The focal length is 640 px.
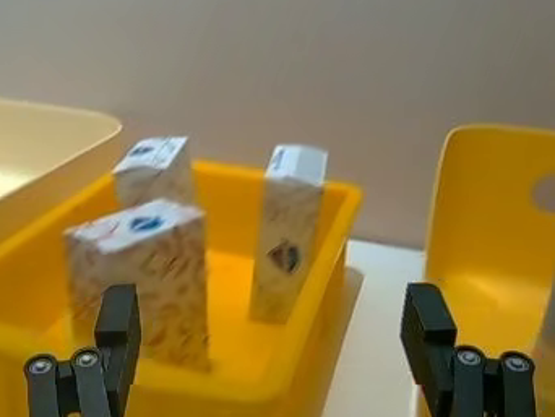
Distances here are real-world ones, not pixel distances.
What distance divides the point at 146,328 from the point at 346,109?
0.267 meters

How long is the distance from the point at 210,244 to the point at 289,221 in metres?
0.132

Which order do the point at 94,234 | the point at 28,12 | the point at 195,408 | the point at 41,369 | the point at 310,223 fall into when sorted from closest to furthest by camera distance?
the point at 41,369 → the point at 195,408 → the point at 94,234 → the point at 310,223 → the point at 28,12

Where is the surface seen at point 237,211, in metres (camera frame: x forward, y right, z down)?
(0.481, -0.031, 0.002)

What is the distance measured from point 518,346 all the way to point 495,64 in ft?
0.645

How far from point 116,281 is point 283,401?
3.63 inches

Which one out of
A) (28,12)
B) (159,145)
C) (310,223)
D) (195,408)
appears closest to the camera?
(195,408)

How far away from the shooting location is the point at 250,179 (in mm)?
469

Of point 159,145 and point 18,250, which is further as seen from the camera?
point 159,145

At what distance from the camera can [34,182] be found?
414 millimetres

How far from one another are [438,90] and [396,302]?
161mm

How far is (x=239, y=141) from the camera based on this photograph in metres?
0.542

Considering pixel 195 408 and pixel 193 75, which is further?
pixel 193 75

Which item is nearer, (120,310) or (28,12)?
(120,310)

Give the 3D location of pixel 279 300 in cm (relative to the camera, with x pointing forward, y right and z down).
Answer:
(40.4, 0.1, 5.7)

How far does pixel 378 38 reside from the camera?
0.478 metres

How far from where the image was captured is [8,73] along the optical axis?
22.88 inches

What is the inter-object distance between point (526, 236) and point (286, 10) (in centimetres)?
24.2

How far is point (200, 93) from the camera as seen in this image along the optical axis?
535 mm

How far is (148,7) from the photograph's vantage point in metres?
0.518

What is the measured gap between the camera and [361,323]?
433 millimetres

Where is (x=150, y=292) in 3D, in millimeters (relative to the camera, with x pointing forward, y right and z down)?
(303, -61, 40)

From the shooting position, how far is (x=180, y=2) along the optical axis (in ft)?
1.668
